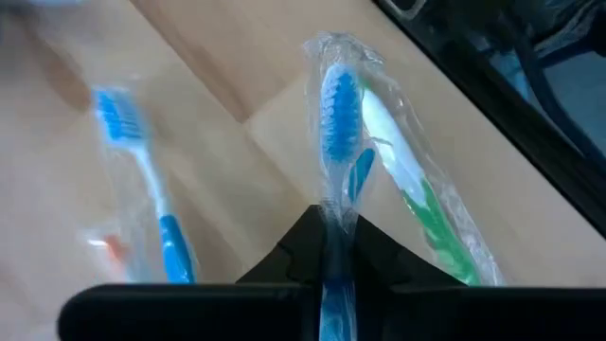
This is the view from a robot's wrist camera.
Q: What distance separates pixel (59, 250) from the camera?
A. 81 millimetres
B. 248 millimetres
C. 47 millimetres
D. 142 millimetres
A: D
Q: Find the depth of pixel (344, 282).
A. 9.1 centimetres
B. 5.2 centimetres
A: A
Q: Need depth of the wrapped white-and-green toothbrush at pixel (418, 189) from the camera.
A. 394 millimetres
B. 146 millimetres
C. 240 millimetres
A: B
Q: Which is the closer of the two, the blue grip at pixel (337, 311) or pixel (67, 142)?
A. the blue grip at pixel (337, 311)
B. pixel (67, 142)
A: A
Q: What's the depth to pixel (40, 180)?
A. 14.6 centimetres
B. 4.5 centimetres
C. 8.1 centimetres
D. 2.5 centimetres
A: A
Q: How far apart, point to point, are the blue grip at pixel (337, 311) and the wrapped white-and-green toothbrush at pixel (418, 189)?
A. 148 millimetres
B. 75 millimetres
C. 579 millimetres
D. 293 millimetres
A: B
